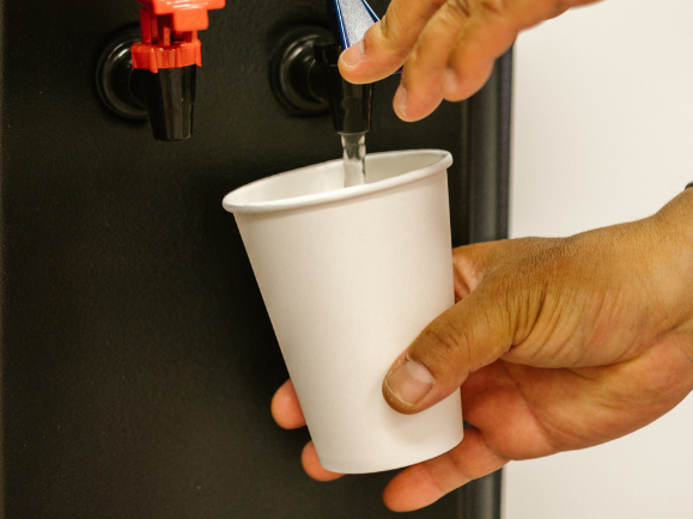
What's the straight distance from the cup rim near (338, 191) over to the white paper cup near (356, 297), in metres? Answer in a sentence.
The vector from the cup rim near (338, 191) to the white paper cup near (356, 297) has a length of 0.049 meters.
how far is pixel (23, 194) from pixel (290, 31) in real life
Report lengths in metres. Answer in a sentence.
A straight line from pixel (290, 31) to pixel (23, 194) would be 0.122 meters long.
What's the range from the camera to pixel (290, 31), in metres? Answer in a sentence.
Along the camera's viewing axis, pixel (290, 31) is 0.621 meters out.
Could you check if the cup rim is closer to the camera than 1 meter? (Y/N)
Y
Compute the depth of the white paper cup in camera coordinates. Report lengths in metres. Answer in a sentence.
The depth of the white paper cup is 0.570 meters.
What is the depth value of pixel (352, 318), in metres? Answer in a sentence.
The z-distance from the camera to pixel (352, 318) is 0.573 meters.
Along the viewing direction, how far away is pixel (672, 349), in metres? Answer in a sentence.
From the lens, pixel (672, 349) is about 0.661 meters away.
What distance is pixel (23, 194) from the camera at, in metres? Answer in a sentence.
From where the picture was taken, pixel (23, 194) is about 0.576 meters away.
